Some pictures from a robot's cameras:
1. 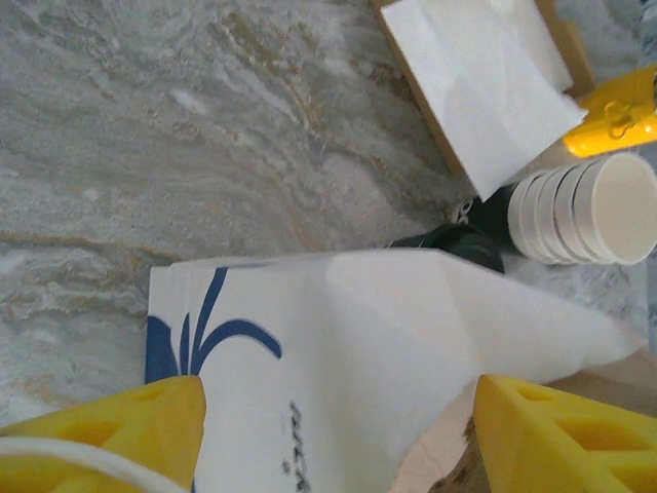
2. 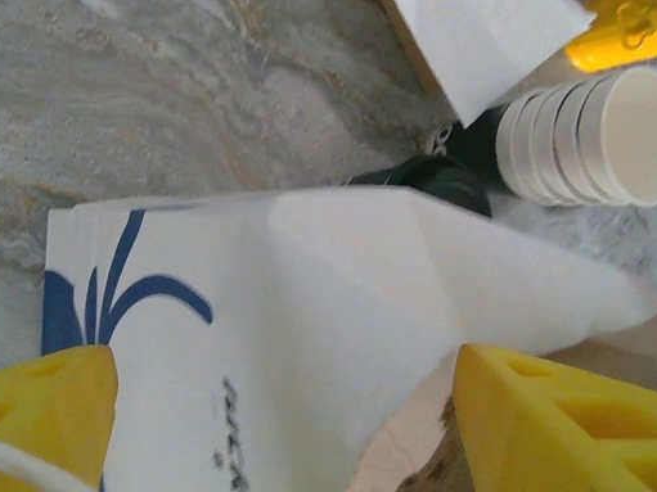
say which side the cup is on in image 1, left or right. right
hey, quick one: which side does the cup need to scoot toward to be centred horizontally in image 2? left
